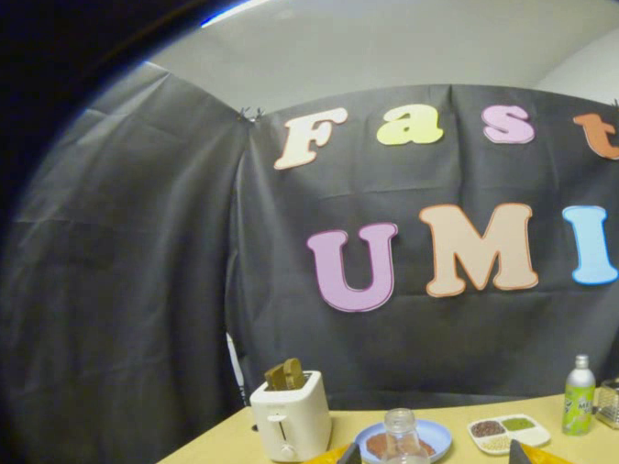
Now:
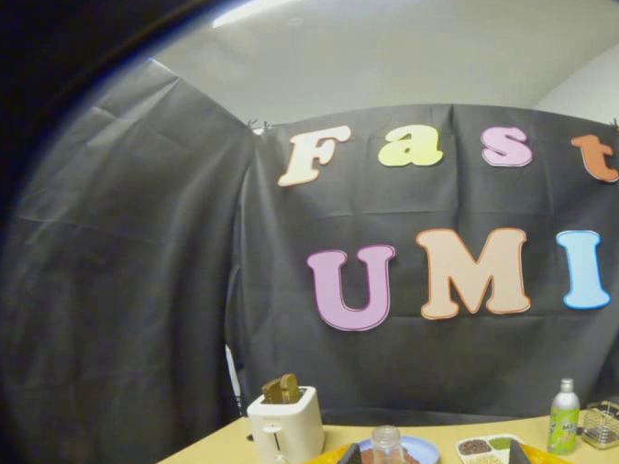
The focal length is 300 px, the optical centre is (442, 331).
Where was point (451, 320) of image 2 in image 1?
[458, 297]
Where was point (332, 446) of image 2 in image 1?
[339, 433]
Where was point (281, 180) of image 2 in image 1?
[278, 163]
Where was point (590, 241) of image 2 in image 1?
[596, 217]
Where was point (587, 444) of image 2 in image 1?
[602, 423]
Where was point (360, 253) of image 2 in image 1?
[362, 232]
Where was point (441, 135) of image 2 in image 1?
[441, 114]
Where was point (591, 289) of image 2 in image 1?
[600, 264]
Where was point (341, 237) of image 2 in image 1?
[341, 217]
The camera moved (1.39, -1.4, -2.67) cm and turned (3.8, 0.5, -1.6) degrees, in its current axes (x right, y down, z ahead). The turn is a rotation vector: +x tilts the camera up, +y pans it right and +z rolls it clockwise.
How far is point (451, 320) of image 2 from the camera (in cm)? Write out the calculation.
Match in image 1: (458, 297)
Lens distortion: small
Corrected for the turn = (458, 297) rotated by (-3.8, -0.5, 1.6) degrees = (456, 317)
Shift in x = 456 - 451 = 5 px, too small to triangulate
Depth by eye ≈ 92.8 cm
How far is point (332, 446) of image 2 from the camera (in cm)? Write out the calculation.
Match in image 1: (339, 433)
Lens distortion: too large to triangulate
Depth by eye ≈ 64.5 cm
